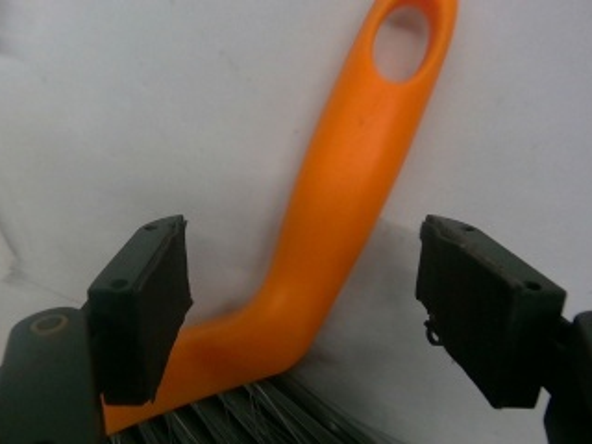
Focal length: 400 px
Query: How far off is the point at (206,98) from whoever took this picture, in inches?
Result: 4.6 inches from the camera.
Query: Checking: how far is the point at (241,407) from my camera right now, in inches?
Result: 4.3 inches, roughly.
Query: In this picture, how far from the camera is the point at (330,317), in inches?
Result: Close to 4.7 inches.
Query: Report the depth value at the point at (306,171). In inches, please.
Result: 4.2 inches.
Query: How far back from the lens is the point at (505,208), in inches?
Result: 4.7 inches, roughly.
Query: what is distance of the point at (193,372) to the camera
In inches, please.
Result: Looks like 4.0 inches.
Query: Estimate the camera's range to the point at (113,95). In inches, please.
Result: 4.6 inches or so.
